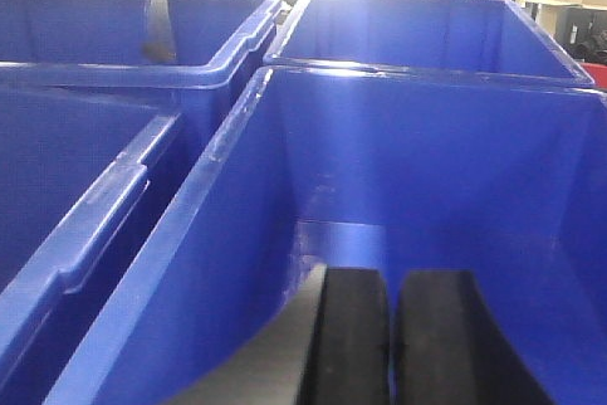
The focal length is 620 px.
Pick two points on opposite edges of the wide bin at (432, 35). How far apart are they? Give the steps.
Actual size: about 34.6 cm
Edges: (286, 24), (559, 45)
Size in the image = sqrt((559 - 286)^2 + (45 - 24)^2) = 274 px
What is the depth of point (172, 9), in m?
0.815
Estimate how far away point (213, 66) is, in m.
0.526
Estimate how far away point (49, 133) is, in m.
0.503
